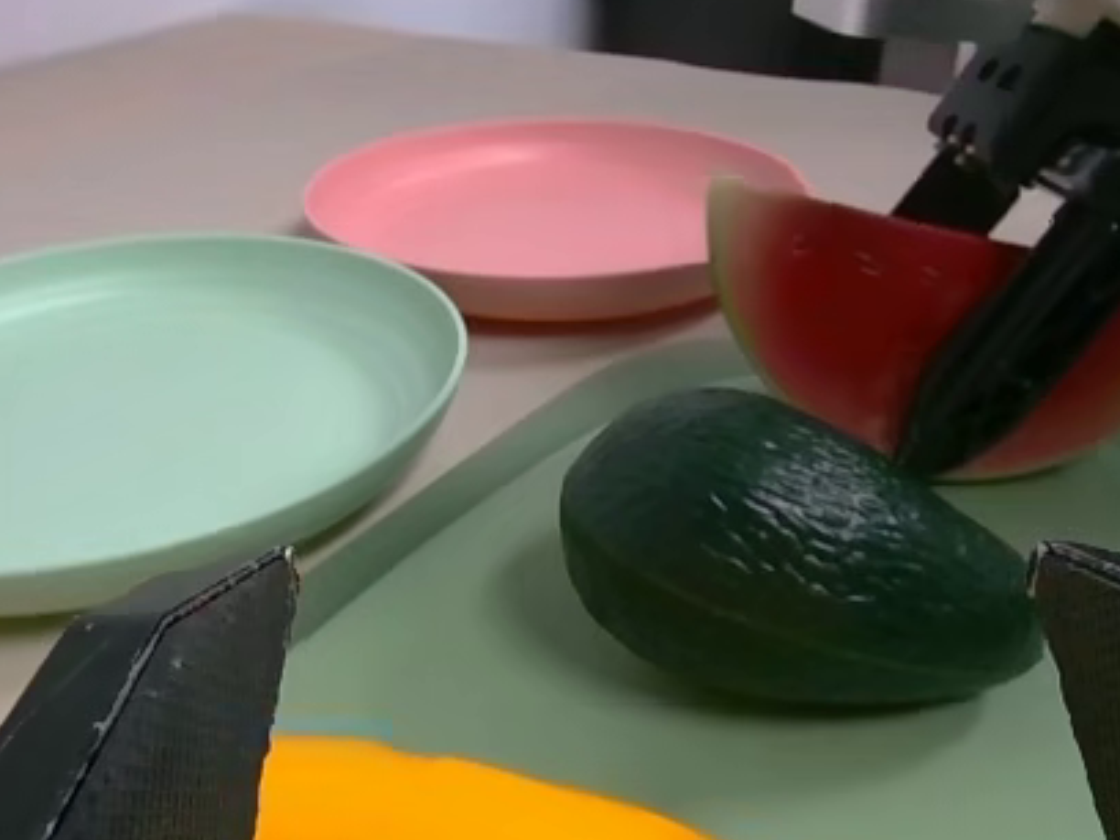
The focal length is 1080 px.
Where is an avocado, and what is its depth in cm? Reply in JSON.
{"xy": [748, 544], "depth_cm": 18.5}
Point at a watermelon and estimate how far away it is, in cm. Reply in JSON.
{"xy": [852, 264], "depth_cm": 25.3}
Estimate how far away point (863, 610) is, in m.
0.187
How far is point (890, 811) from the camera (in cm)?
18.2
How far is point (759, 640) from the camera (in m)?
0.190
